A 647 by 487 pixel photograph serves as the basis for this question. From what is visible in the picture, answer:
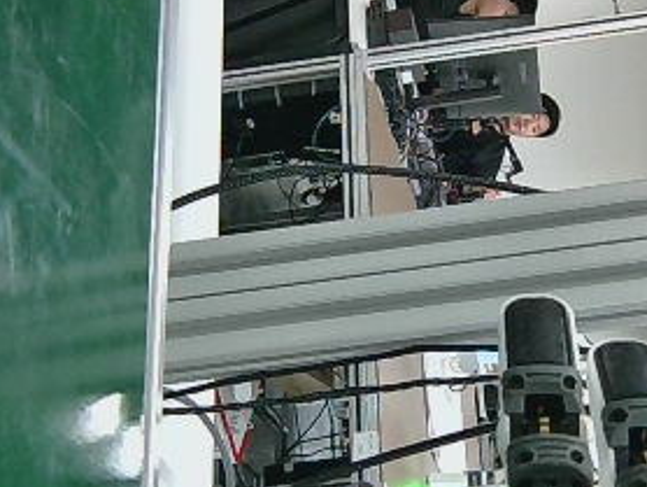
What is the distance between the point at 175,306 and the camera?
50.5 cm

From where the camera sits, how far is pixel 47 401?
0.27 metres

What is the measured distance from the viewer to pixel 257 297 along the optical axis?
19.61 inches

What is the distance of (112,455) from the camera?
30.1cm

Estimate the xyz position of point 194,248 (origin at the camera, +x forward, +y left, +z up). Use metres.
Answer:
(0.515, 0.060, -0.002)

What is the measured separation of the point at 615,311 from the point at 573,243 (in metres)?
0.04

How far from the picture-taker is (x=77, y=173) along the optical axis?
0.30m

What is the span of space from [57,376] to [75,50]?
3.73 inches

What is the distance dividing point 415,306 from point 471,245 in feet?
0.12

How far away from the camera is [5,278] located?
0.837 feet

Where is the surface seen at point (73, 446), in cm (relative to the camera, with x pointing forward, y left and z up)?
(27.9, 6.3, -5.1)

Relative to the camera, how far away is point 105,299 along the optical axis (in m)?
0.31

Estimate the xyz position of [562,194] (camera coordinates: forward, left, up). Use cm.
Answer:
(48.1, -10.8, 2.2)

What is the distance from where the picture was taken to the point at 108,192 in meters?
0.33

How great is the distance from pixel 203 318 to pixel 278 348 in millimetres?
38

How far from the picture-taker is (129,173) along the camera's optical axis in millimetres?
343
